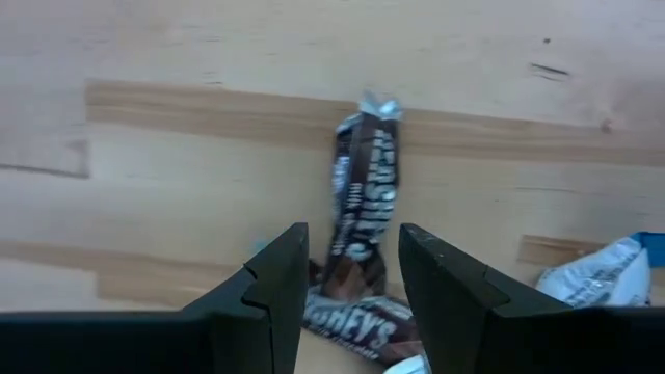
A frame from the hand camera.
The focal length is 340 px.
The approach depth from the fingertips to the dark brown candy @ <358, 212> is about 1.4 centimetres.
